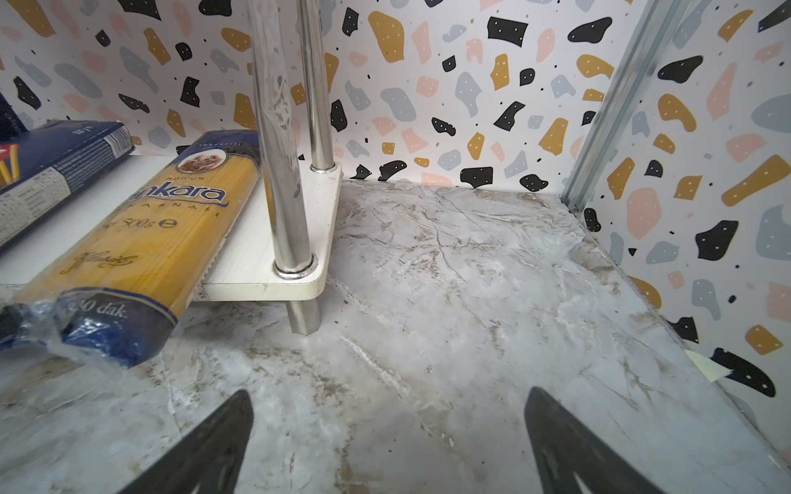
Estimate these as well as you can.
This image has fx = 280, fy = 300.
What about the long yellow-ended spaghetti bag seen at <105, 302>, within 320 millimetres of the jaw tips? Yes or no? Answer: yes
